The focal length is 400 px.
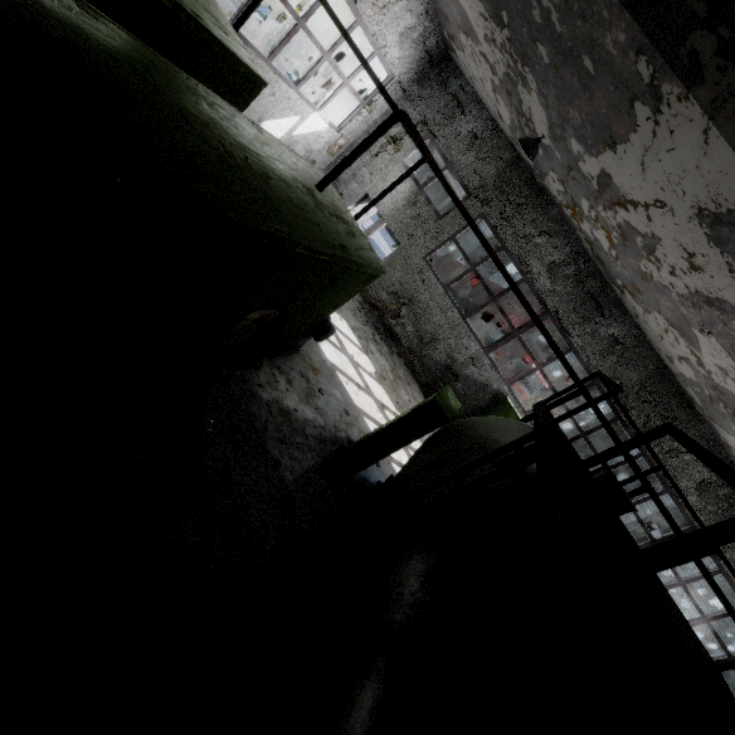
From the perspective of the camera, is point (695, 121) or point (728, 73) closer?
point (728, 73)

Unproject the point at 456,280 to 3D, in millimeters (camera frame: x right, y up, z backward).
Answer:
(3086, 3047, -13976)

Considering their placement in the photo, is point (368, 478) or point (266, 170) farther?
point (368, 478)

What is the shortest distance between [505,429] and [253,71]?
24.0 ft

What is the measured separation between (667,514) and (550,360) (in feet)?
21.9

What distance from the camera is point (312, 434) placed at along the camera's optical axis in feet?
25.6

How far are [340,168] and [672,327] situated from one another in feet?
28.0

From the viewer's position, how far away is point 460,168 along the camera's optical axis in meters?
13.5

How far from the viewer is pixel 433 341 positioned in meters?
14.5

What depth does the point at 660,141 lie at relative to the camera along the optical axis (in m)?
5.13

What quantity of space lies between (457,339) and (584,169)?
681 centimetres

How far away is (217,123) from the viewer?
4011 millimetres

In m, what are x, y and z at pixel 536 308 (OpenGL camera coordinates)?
(8.68, 3.00, -20.51)

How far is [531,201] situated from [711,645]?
41.5 metres

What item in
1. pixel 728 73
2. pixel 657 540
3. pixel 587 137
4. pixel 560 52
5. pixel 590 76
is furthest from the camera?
pixel 657 540

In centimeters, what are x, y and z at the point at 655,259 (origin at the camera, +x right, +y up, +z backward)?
(559, 209, -773)

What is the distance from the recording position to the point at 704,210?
5.16 m

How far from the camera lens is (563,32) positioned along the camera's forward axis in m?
5.69

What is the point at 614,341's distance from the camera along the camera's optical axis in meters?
12.4

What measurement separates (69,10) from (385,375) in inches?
412

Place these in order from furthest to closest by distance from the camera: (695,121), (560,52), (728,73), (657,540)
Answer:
(657,540) > (560,52) > (695,121) > (728,73)

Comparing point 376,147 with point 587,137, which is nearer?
point 587,137

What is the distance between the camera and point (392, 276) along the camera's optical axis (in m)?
14.8
